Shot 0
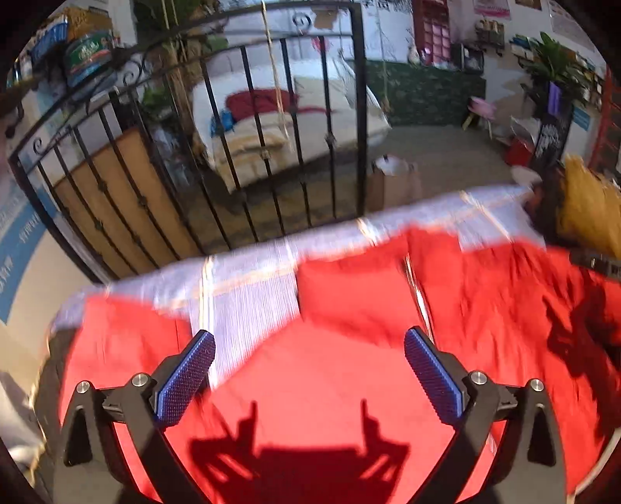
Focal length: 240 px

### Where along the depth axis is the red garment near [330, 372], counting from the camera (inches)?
8.8 in.

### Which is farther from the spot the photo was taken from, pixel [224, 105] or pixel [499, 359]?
Pixel [224, 105].

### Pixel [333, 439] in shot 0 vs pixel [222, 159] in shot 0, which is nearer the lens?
Pixel [333, 439] in shot 0.

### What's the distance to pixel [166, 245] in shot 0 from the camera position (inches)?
31.6 in.

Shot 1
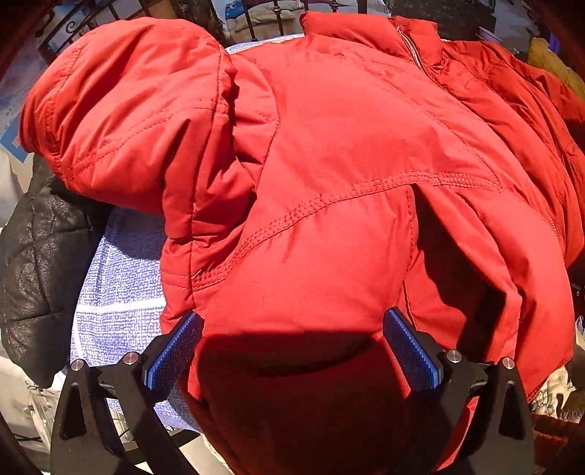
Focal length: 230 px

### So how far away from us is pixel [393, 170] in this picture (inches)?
4.7 in.

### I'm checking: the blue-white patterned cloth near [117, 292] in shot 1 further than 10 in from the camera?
No.

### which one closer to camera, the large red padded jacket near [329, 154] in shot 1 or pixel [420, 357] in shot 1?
Pixel [420, 357] in shot 1.

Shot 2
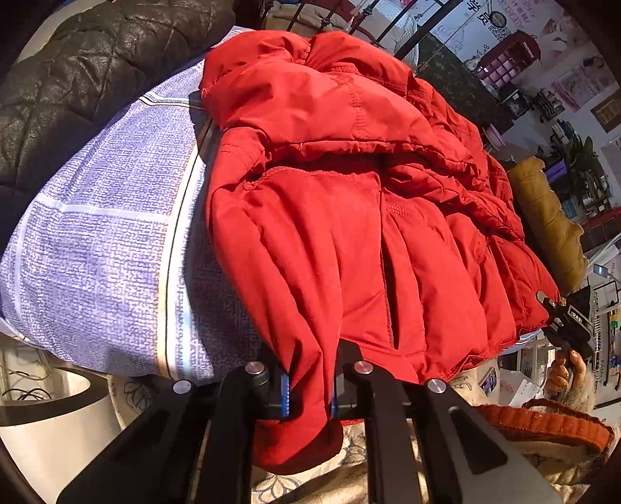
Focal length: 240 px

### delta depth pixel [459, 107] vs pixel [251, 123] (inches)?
74.0 in.

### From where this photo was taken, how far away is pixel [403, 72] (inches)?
7.0 in.

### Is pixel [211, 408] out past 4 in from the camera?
No.

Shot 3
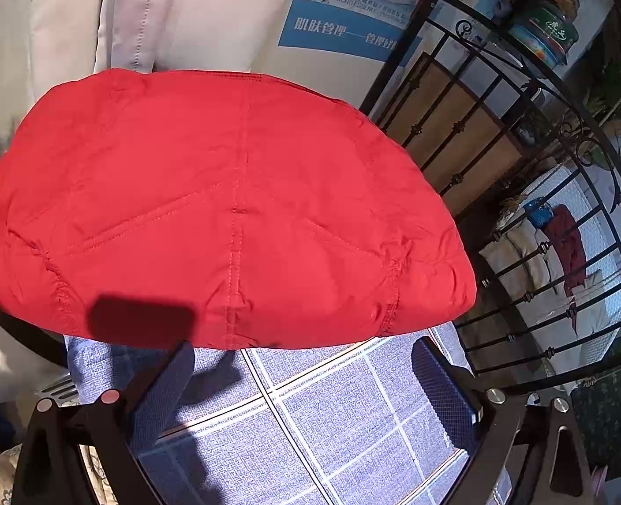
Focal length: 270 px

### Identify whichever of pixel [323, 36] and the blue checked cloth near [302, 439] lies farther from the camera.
Pixel [323, 36].

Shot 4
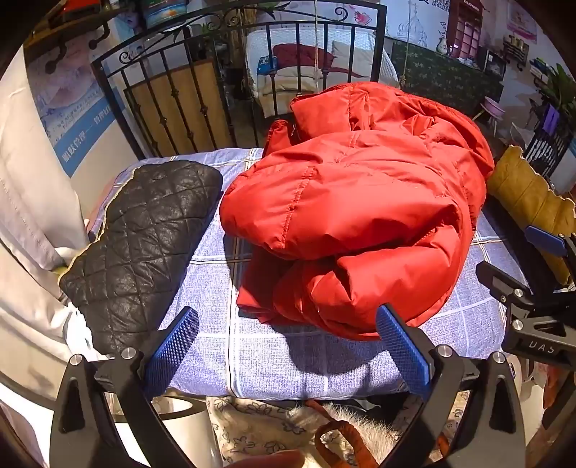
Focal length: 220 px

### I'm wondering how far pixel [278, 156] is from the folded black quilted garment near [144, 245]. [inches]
12.5 in.

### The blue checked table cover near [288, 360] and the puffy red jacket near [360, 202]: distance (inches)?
11.4 in.

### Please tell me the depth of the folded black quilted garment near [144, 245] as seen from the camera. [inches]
13.9 in.

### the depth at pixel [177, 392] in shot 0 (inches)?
2.6 in.

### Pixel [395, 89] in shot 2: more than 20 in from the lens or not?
No.

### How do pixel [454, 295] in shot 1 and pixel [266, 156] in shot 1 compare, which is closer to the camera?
Pixel [454, 295] in shot 1.

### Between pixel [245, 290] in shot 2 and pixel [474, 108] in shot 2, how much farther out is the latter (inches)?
73.1 in.

